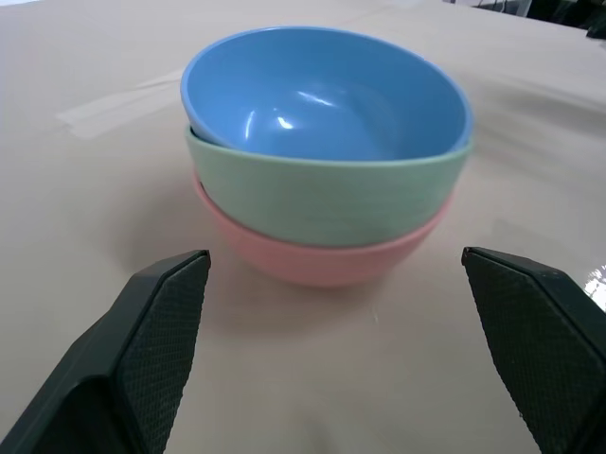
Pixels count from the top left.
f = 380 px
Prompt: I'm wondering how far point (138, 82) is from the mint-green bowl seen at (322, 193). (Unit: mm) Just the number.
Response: 339

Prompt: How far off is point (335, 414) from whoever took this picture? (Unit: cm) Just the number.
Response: 15.2

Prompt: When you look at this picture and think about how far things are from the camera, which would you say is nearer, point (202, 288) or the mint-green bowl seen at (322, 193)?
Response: point (202, 288)

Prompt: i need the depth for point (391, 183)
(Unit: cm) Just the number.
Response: 12.8

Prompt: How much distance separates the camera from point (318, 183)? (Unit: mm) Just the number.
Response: 123

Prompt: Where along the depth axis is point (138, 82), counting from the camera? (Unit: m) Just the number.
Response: 0.381

